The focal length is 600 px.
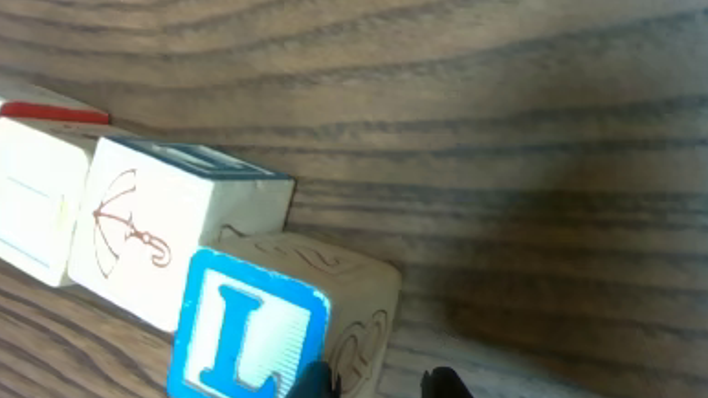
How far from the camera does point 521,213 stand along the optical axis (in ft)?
0.367

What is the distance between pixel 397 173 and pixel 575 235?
38 millimetres

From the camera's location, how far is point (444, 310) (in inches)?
4.71

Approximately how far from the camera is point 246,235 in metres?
0.124

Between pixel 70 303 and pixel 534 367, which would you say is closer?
pixel 534 367

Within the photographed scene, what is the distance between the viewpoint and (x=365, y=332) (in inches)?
4.43

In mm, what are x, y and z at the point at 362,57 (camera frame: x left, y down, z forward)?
(-2, -30, 127)

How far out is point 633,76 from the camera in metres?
0.102

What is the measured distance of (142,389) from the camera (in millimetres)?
158

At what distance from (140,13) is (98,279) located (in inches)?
2.84

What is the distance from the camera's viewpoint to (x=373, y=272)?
11.7cm

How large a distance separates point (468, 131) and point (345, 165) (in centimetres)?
2.8

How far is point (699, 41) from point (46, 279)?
0.134 metres

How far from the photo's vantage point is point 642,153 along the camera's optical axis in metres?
0.102

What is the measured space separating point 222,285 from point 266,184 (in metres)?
0.026

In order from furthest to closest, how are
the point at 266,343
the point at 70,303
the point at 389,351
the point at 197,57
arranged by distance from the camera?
the point at 70,303 → the point at 197,57 → the point at 389,351 → the point at 266,343

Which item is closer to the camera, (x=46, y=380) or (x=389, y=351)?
(x=389, y=351)

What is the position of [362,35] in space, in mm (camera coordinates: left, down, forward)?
(-2, -35, 126)

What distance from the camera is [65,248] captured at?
126 millimetres

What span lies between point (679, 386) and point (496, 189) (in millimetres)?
47

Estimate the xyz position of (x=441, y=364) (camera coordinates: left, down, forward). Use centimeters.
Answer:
(-1.8, 3.3, 12.0)

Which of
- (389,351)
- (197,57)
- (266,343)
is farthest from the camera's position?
(197,57)

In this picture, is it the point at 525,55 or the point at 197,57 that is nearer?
the point at 525,55
